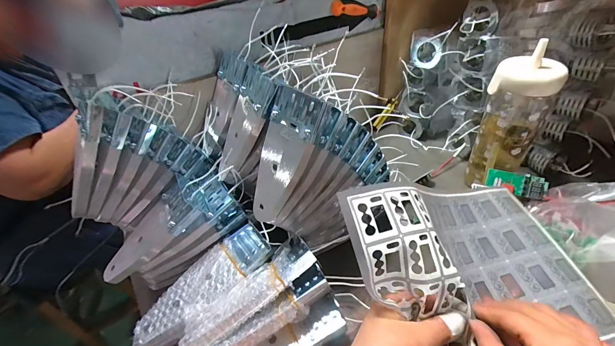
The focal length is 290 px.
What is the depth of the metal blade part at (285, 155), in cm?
33.1
